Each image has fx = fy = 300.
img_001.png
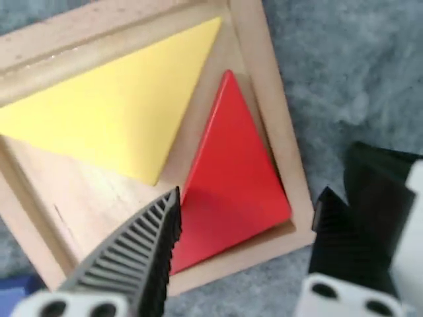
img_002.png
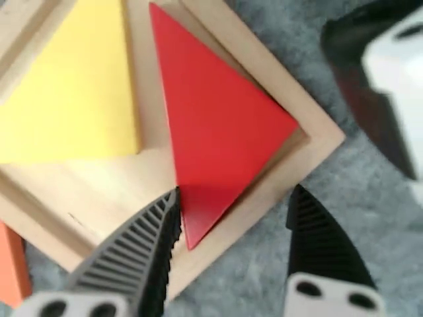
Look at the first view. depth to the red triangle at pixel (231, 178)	12.6 centimeters
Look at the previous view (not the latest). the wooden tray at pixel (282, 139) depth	12.4 centimeters
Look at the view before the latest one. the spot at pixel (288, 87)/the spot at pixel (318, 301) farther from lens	The spot at pixel (288, 87)
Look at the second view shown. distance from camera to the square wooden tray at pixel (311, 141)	11.7 centimeters
